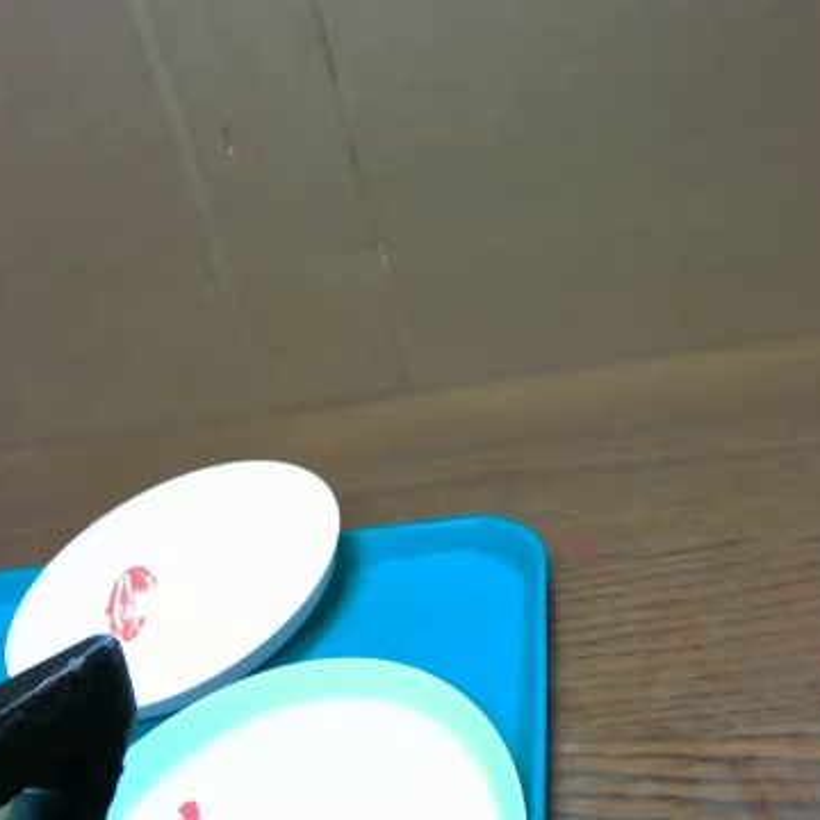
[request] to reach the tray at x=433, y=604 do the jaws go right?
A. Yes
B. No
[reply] B
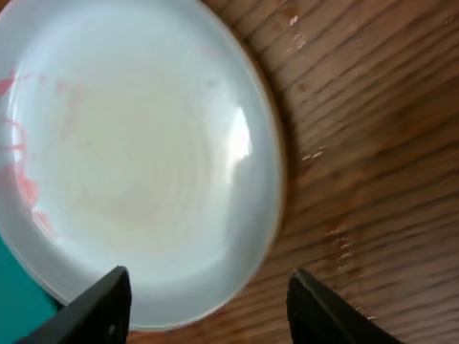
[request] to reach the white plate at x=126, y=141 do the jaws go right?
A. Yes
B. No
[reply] B
